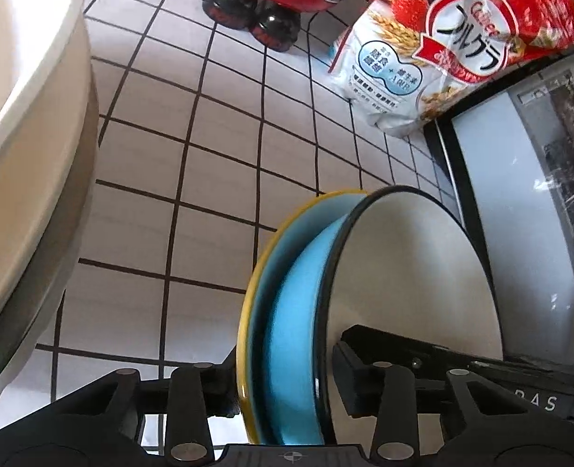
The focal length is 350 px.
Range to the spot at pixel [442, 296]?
0.170 meters

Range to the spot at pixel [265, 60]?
0.260 meters

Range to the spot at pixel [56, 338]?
0.115 meters

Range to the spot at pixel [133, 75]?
0.179 meters

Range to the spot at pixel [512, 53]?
0.273 meters

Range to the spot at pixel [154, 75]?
0.188 meters

